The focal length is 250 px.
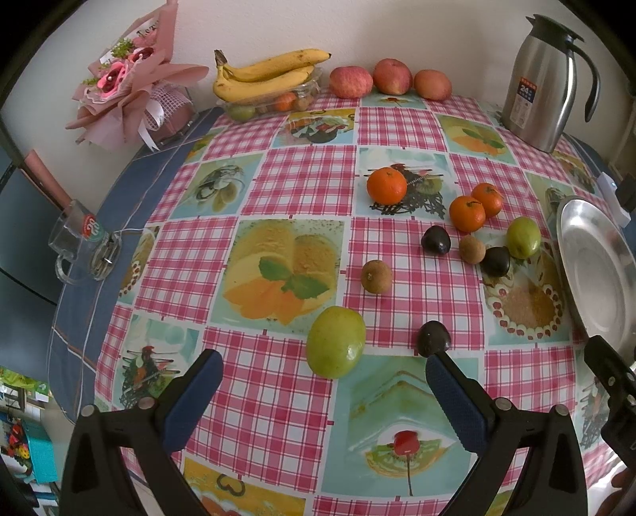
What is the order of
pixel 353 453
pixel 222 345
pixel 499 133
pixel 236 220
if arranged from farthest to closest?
pixel 499 133
pixel 236 220
pixel 222 345
pixel 353 453

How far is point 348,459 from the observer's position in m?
0.14

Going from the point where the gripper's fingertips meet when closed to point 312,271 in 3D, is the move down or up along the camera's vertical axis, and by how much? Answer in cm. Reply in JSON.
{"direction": "up", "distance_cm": 4.2}

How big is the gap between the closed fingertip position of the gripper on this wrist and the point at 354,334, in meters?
0.03

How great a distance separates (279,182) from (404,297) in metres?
0.19

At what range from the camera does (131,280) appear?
24.9cm

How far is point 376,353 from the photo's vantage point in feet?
0.58

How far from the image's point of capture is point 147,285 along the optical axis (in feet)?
0.79

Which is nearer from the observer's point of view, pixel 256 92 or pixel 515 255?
pixel 515 255

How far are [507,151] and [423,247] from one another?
261mm

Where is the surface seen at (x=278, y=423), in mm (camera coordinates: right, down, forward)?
(-34, 111, 162)

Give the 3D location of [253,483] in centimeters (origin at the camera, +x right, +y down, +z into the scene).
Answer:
(-5.5, 16.4, 13.9)

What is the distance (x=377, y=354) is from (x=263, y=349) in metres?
0.09

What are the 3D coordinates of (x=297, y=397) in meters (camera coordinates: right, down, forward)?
(-0.019, 0.090, 0.171)

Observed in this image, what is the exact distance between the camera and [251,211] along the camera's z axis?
0.846 ft

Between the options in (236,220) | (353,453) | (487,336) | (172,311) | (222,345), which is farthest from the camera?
(236,220)

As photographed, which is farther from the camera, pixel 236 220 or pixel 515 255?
pixel 236 220

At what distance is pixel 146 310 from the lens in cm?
22.6

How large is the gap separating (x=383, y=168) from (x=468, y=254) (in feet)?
0.38

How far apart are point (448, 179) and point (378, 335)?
201 mm

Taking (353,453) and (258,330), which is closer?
(353,453)

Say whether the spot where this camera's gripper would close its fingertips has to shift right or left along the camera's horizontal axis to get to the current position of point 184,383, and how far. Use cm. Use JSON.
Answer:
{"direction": "left", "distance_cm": 5.0}

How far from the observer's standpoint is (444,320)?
0.18 metres

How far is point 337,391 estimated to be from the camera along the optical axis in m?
0.17

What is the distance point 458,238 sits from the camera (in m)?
0.21

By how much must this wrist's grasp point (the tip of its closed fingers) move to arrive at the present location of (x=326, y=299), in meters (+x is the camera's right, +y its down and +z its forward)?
(0.004, -0.018, 0.073)

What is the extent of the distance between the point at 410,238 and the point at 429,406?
14.8 cm
